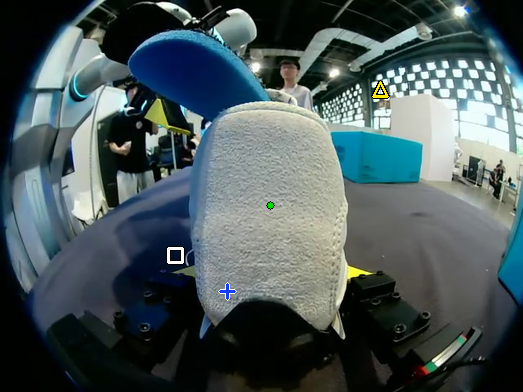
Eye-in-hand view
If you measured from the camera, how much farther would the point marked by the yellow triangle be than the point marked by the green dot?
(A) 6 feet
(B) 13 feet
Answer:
B
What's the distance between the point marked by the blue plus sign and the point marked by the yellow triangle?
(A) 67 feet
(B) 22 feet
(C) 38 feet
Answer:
B
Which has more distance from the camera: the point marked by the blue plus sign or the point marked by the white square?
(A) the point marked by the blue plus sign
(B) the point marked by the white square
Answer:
B
